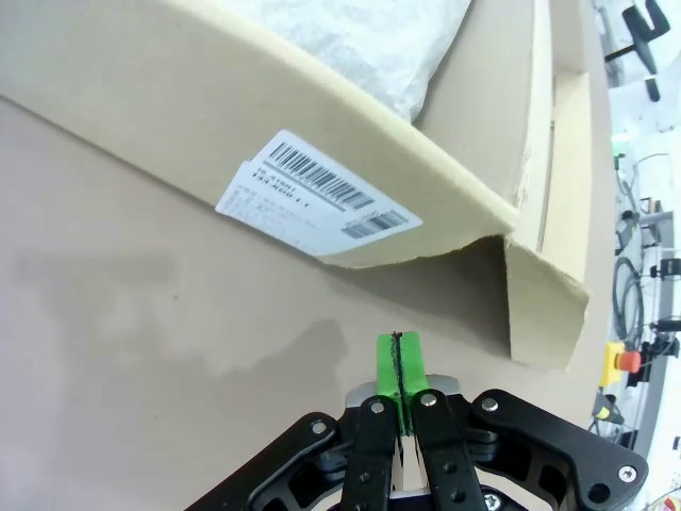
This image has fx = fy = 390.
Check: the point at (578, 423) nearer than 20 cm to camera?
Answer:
no
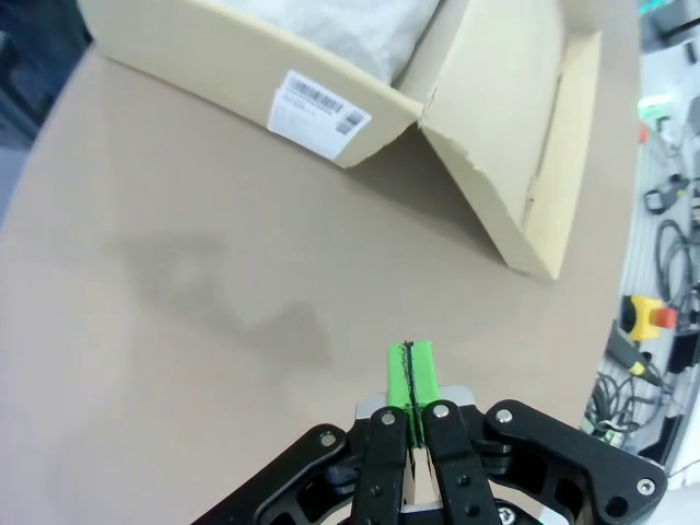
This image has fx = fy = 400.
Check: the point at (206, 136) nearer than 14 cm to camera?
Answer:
no
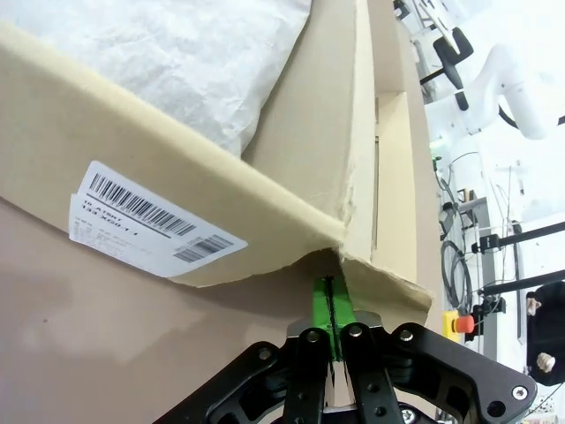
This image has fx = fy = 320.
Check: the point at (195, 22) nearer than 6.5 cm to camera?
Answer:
no
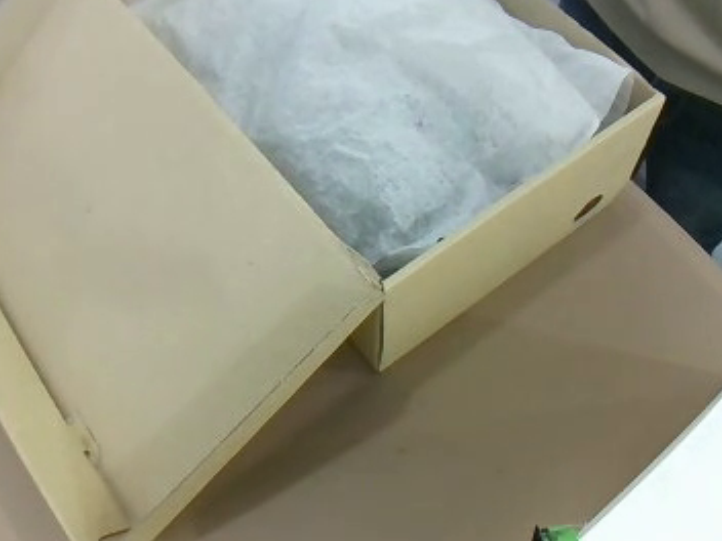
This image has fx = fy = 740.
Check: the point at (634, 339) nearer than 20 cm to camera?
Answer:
no
